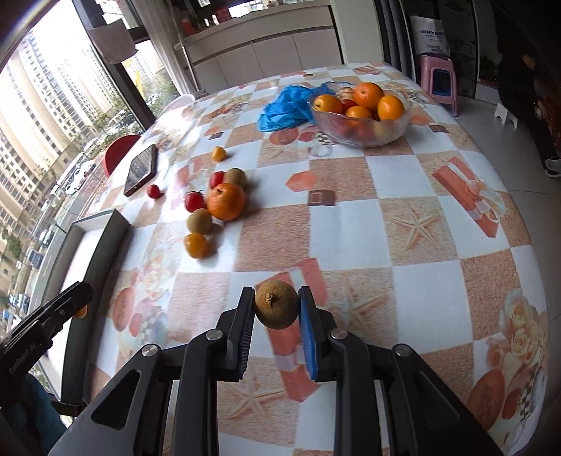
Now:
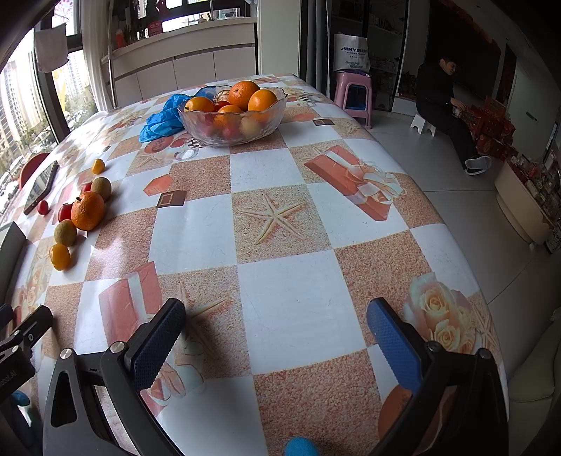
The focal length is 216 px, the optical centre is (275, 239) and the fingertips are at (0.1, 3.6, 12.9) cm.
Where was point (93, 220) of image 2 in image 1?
[236, 212]
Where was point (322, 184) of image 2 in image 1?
[449, 197]
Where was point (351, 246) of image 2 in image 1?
[471, 258]
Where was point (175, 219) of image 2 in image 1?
[330, 219]
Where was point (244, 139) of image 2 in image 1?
[378, 143]
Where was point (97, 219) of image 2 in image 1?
[240, 211]
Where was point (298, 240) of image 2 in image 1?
[435, 249]
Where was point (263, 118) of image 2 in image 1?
[394, 125]
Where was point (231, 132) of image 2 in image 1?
[366, 135]
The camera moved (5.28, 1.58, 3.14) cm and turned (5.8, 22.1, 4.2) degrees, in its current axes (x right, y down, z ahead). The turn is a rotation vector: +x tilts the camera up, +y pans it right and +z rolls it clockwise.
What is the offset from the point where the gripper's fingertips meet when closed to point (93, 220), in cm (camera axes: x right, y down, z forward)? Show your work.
Match in image 1: (236, 212)
Lens distortion: too large to triangulate
Depth by eye ≈ 14.3 cm
Right of the camera ≈ -16.4 cm
Down from the camera ≈ -1.7 cm
Offset = (right, down, depth) − fingertips = (-16.4, -1.7, 14.3) − (0.1, 3.6, 12.9) = (-16.5, -5.3, 1.4) cm
Between the fingers? no
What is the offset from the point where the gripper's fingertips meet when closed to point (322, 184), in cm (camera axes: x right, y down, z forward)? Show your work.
Match in image 1: (449, 197)
Lens distortion: too large to triangulate
Depth by eye ≈ 17.6 cm
Right of the camera ≈ 4.0 cm
Down from the camera ≈ -4.7 cm
Offset = (right, down, depth) − fingertips = (4.0, -4.7, 17.6) − (0.1, 3.6, 12.9) = (3.9, -8.3, 4.7) cm
Between the fingers? no
